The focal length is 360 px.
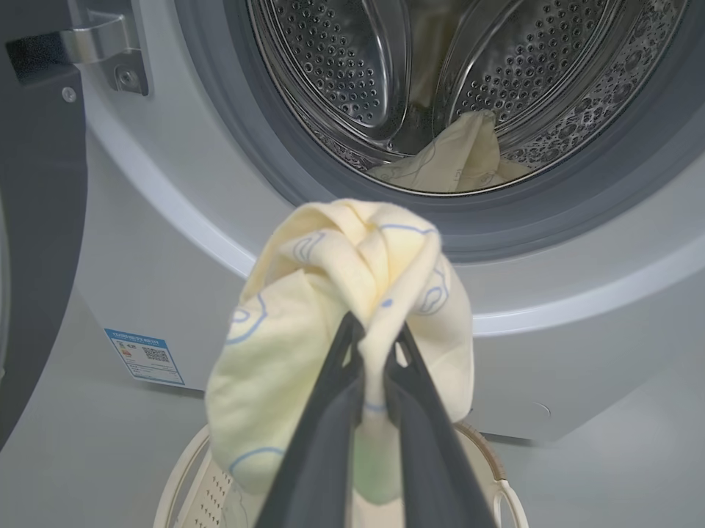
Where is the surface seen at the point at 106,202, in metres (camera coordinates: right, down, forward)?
(-0.179, -0.045, 0.261)

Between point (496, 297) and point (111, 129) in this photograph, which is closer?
point (111, 129)

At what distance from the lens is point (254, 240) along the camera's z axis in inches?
11.86

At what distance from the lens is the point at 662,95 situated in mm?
231

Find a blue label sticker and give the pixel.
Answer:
(145,355)

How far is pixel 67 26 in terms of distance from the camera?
0.168 m

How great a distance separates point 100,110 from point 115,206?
0.068 m

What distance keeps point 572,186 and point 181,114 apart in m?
0.283

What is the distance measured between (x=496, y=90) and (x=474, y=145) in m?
0.192

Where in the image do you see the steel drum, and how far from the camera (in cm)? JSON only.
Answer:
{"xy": [352, 67], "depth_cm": 52.0}

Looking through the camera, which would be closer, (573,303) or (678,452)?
(573,303)

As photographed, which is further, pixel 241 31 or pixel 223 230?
pixel 223 230

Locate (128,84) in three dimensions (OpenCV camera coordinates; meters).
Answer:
(-0.139, -0.112, 0.219)

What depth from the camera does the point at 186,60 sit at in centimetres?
20.9

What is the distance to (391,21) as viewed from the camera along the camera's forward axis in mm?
469

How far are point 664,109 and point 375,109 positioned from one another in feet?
1.323

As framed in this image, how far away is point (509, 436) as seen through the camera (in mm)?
499

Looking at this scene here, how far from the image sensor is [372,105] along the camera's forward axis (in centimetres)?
55.6

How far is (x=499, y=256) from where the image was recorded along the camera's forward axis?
0.311 m
